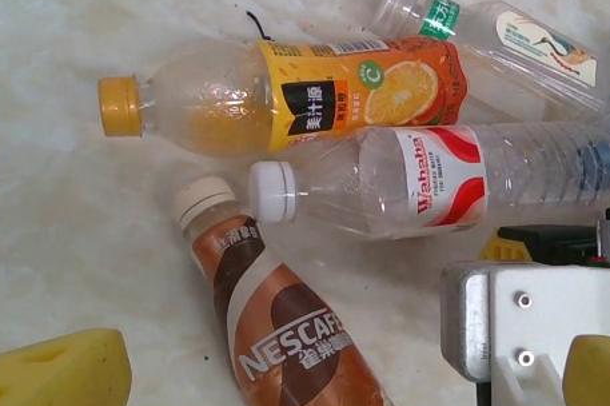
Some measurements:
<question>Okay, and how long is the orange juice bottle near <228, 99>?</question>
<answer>199 mm.</answer>
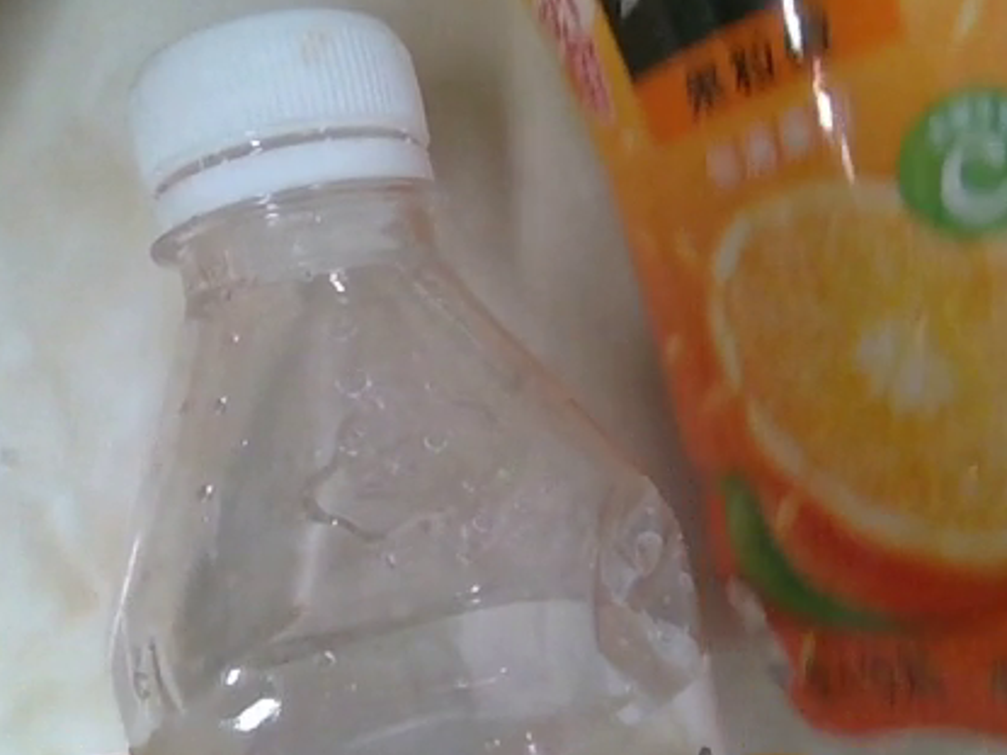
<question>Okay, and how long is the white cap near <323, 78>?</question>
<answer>29 mm.</answer>
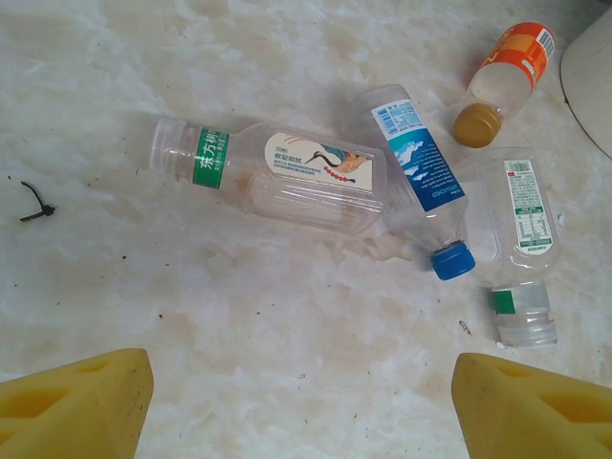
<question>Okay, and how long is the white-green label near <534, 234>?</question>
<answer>75 mm.</answer>
